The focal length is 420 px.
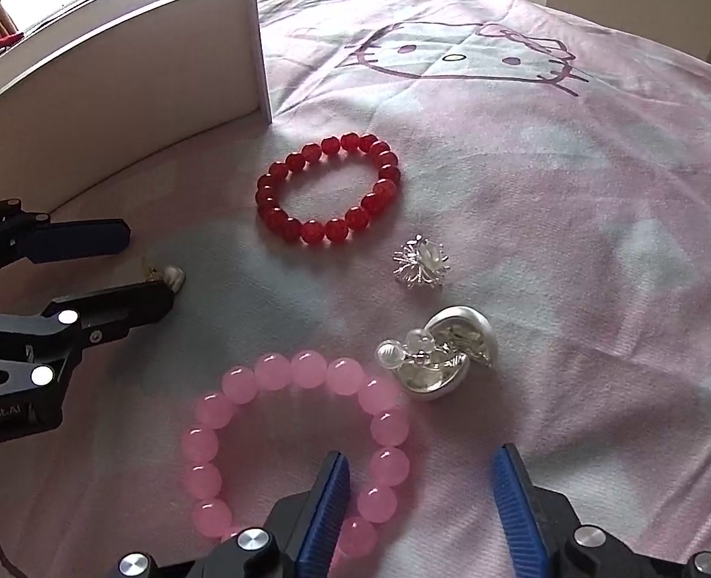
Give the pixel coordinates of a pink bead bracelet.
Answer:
(297, 446)

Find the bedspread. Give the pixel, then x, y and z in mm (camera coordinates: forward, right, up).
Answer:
[660,242], at (135, 121, 24)

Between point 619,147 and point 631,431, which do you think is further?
point 619,147

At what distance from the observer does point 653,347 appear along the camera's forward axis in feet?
0.365

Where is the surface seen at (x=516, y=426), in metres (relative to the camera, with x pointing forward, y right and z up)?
(0.109, 0.047, -0.040)

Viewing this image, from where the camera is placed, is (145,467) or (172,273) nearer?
(145,467)

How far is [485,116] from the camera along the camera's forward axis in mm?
194

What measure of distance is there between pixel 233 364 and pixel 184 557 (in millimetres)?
66

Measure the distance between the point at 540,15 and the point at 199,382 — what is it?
407 mm

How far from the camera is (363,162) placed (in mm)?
194

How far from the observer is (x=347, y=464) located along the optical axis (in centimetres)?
10.7

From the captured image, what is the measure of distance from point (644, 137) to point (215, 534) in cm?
26.4

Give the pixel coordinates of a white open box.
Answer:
(106, 67)

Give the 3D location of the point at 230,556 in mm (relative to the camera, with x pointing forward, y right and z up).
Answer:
(65, -26, -49)

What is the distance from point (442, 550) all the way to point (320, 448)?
4.7 cm

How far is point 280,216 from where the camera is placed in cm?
17.2

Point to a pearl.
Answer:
[165, 275]

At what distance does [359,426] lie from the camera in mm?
119

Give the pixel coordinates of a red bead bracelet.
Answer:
(327,189)

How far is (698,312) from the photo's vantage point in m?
0.115

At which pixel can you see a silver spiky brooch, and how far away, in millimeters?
[419, 262], 149 millimeters

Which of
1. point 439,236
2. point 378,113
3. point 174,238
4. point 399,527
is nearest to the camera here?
point 399,527

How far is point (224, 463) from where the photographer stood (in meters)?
0.116
